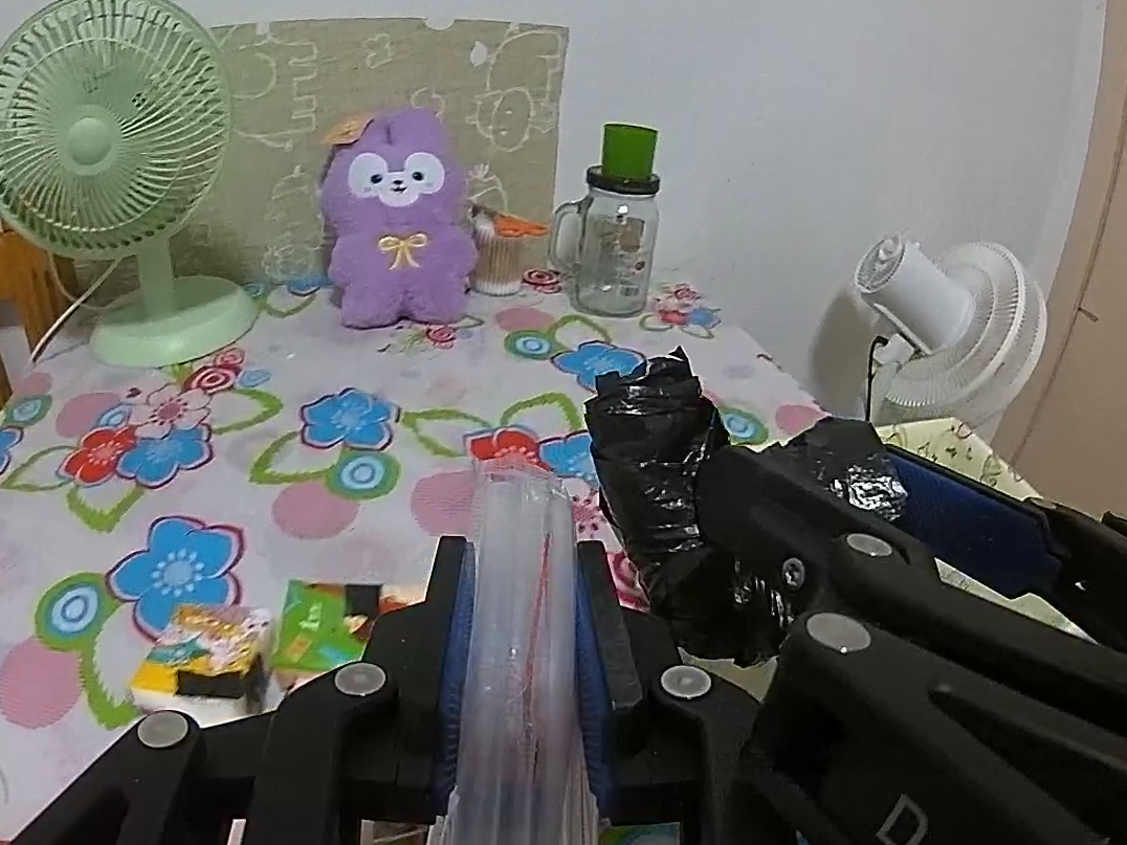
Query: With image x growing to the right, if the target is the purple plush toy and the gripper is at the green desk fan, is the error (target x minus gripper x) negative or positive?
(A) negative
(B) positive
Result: (B)
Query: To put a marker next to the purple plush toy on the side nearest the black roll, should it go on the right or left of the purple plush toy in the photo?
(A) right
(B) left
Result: (A)
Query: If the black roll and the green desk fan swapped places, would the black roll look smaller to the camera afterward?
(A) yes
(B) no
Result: (A)
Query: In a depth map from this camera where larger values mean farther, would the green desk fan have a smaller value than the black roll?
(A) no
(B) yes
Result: (A)
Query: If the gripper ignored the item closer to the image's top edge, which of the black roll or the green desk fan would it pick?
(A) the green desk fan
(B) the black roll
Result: (B)
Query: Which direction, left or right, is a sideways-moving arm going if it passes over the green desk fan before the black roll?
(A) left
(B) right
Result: (B)
